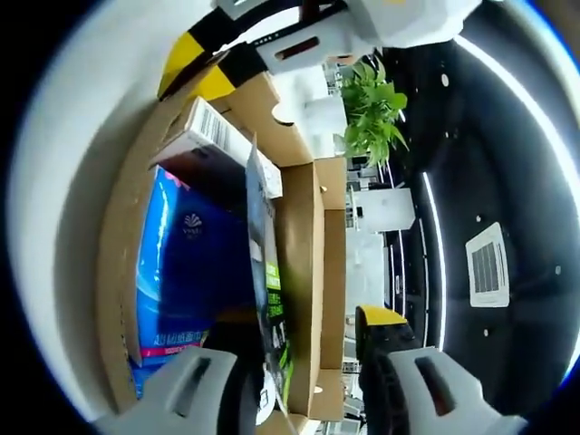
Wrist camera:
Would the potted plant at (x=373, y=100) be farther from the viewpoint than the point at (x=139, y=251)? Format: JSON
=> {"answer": true}
